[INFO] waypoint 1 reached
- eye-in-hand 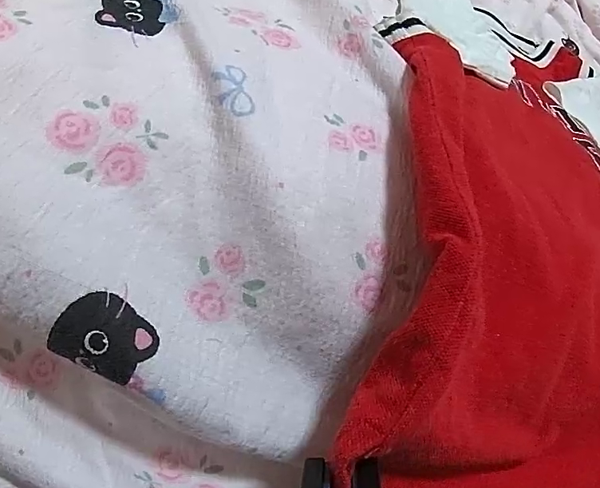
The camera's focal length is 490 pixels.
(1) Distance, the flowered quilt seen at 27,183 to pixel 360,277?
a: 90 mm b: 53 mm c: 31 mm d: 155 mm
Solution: a
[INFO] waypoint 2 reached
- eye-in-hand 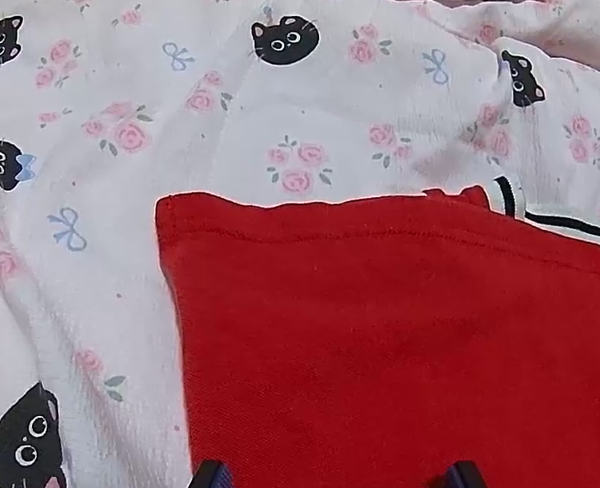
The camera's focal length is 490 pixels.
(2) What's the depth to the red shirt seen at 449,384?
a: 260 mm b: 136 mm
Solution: b
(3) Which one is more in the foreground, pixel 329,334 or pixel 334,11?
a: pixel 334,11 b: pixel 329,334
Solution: b
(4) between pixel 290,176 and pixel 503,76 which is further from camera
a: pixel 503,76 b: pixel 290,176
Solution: a
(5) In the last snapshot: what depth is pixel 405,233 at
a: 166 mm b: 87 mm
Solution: a
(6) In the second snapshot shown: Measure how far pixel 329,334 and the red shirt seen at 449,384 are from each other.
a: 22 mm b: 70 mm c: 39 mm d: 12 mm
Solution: c
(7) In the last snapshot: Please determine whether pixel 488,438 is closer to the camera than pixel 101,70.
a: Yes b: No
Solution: a
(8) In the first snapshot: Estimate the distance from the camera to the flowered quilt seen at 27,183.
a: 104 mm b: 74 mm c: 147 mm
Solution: a
